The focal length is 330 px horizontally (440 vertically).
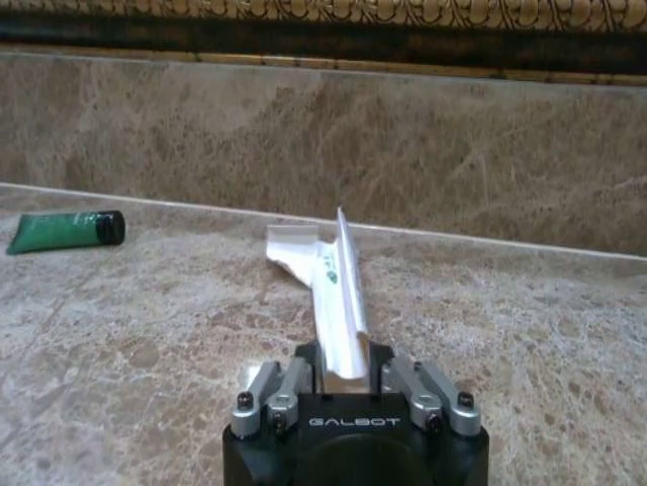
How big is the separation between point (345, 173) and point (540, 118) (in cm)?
18.9

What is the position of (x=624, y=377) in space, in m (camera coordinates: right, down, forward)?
(0.204, 0.066, 0.222)

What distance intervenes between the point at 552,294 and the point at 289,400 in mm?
261

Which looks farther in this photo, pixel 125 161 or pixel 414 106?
pixel 125 161

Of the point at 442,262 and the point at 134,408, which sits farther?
the point at 442,262

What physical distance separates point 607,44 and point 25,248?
545mm

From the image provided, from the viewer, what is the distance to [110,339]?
0.240 meters

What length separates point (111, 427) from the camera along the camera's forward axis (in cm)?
19.0

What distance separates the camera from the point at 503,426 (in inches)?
7.70

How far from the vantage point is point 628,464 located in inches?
7.10

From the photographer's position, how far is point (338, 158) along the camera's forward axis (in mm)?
349

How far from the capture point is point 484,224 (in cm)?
34.6

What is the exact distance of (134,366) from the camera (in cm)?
22.3

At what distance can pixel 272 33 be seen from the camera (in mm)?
315

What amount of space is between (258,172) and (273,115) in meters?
0.051

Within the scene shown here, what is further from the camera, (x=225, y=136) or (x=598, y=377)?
(x=225, y=136)

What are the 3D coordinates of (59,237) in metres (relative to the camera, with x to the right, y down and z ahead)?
(-0.264, -0.008, 0.321)

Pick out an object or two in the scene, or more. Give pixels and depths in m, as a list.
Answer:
- green tube (66,229): 0.321 m
